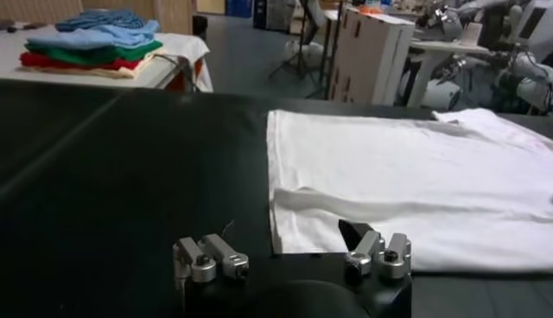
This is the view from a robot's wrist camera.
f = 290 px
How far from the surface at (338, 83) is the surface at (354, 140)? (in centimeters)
148.6 cm

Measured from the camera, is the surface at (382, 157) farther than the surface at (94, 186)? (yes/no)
Yes

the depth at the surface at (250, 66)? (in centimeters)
363.6 cm

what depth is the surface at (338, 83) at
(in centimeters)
185.2 cm

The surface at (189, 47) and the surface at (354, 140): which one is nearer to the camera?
The surface at (354, 140)

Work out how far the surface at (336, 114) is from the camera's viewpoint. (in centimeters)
54.9 cm

